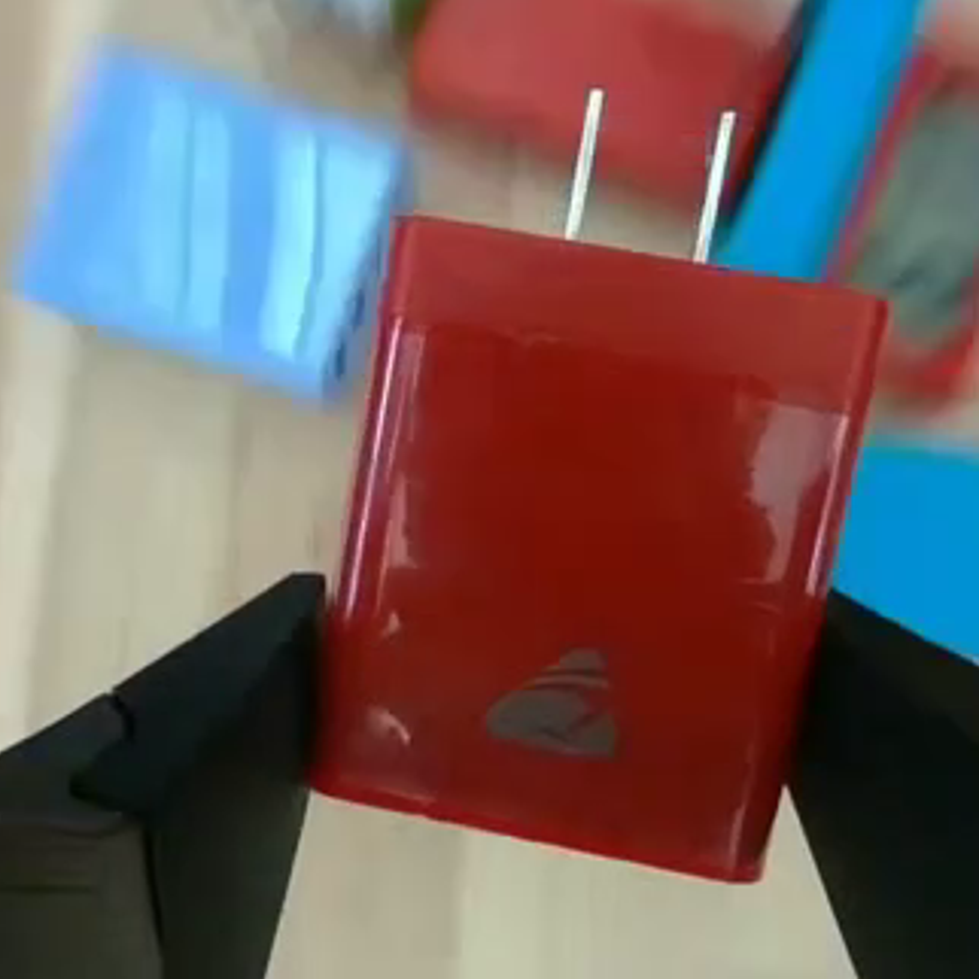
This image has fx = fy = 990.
Could a parallel gripper set to 2.3 cm close around the red plug adapter at [591, 539]?
A: Yes
B: No
Answer: B: No
For this image, determine the depth of the red plug adapter at [591, 539].
A: 19.2 cm
B: 9.0 cm
Answer: B: 9.0 cm
